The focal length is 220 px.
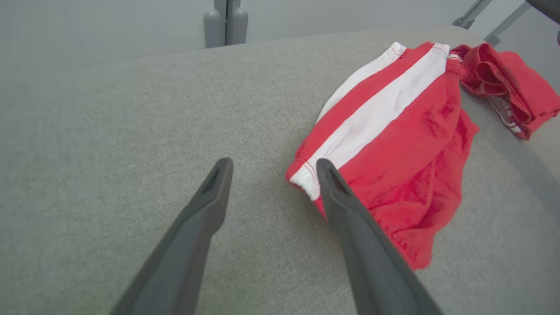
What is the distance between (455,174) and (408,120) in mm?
73

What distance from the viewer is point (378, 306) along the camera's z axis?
0.054 meters

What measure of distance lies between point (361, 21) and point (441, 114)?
0.632m

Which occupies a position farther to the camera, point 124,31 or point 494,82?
point 124,31

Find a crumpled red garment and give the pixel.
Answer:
(505,78)

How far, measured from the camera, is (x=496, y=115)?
32.4 cm

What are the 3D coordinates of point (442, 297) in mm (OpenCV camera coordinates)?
(142, 122, 191)

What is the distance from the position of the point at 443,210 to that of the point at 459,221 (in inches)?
1.90

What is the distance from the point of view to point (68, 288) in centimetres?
14.3

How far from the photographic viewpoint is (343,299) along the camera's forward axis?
0.173 metres

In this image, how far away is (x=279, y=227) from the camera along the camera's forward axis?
0.185 m

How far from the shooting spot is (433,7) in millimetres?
788

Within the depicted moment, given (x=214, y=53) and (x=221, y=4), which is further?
(x=221, y=4)

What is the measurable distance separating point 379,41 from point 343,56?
4.22 inches

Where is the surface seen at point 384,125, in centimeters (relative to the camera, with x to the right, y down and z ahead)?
(10.7, -3.3, 22.7)

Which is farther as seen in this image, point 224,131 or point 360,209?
point 224,131

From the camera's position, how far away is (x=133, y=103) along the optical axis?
0.716 ft

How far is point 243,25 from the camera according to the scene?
22.19 inches
